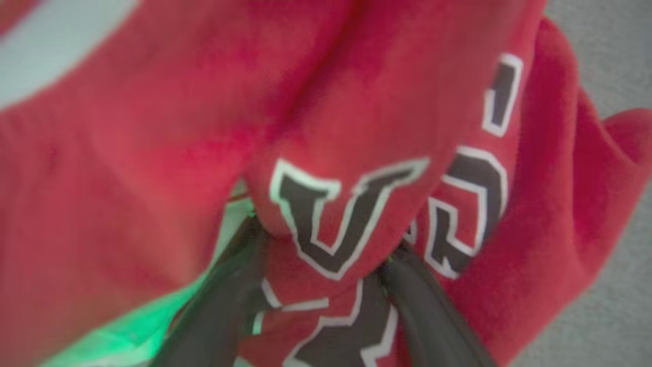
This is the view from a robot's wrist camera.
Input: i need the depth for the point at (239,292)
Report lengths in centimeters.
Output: 7.0 centimeters
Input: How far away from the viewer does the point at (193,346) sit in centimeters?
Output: 5.4 centimeters
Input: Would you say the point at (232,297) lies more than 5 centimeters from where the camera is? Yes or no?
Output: yes
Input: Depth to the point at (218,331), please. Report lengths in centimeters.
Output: 6.0 centimeters
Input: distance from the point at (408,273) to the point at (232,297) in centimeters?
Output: 5.2 centimeters
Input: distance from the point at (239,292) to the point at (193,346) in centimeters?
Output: 1.8 centimeters
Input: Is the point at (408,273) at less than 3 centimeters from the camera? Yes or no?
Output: no
